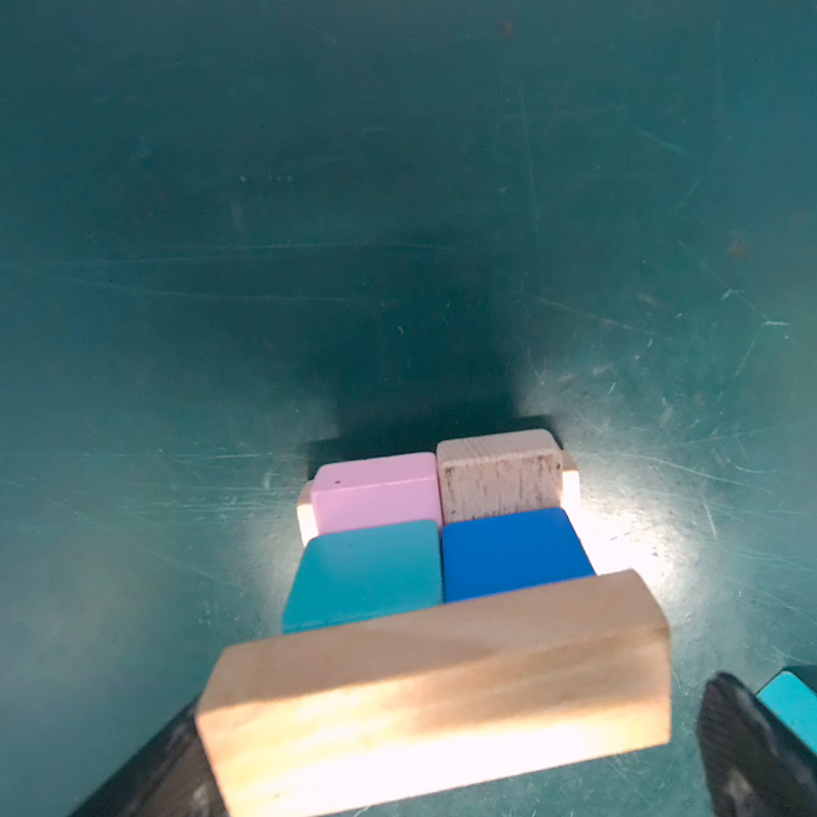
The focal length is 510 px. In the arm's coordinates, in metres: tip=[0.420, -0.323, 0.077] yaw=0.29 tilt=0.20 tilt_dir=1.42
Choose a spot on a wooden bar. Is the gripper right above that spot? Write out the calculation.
Wooden bar: at (438, 694)
Spot straight below the gripper: (466, 700)
Gap right in the image ≈ -0.005 m
Gap up in the image ≈ 0.010 m
Image right, in the arm's axes = (cos(yaw), sin(yaw)) = (cos(0.29), sin(0.29)) = (0.958, 0.286)
Image up, in the arm's axes = (-sin(yaw), cos(yaw)) = (-0.286, 0.958)
Move = gap right × image right + gap up × image up = -0.005 × (0.958, 0.286) + 0.010 × (-0.286, 0.958) = (-0.008, 0.008) m
New position = tip + move = (0.420, -0.323) + (-0.008, 0.008) = (0.412, -0.315) m
Distance to move = √((-0.008)² + 0.008²) = 0.011 m
Lined up (within 0.02 m)? 0.011 < 0.02, so yes
